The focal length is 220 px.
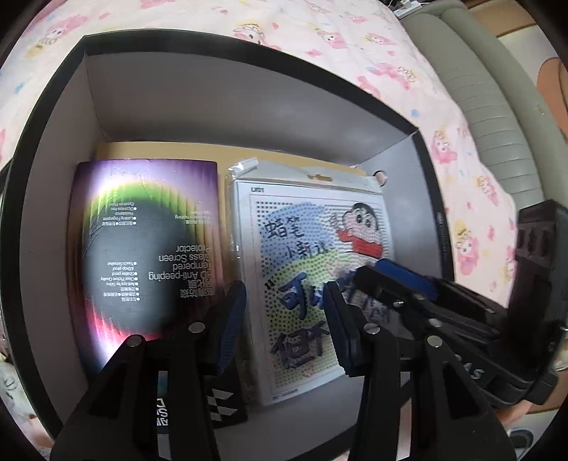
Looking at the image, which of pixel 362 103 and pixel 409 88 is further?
pixel 409 88

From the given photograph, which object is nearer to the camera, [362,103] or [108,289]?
[108,289]

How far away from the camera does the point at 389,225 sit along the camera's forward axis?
22.7cm

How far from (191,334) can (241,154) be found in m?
0.139

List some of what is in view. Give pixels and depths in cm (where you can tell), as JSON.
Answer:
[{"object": "black box", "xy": [64, 88]}, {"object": "grey-green cushion", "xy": [489, 88]}, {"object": "cartoon bead-art packet", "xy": [312, 255], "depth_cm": 16.5}, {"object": "purple screen-protector box", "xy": [149, 248], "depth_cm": 10.8}, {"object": "tan sheet", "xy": [170, 151], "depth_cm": 14.1}]

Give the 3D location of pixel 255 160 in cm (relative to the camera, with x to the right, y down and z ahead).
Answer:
(-2.1, -5.4, 16.0)

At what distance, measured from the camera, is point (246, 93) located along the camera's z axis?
12.8cm

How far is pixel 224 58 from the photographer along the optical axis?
0.095 meters

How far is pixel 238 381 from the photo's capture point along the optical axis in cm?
11.6

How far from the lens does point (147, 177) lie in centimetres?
11.3

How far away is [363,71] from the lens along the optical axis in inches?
10.60

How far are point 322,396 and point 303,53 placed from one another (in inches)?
16.24

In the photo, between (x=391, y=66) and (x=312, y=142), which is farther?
(x=391, y=66)

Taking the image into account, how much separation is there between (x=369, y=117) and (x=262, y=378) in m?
0.227

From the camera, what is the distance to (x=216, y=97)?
0.126 metres

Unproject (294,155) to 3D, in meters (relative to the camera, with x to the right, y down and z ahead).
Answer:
(0.012, -0.071, 0.197)

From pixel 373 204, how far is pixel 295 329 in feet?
0.474

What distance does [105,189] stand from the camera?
0.098 metres
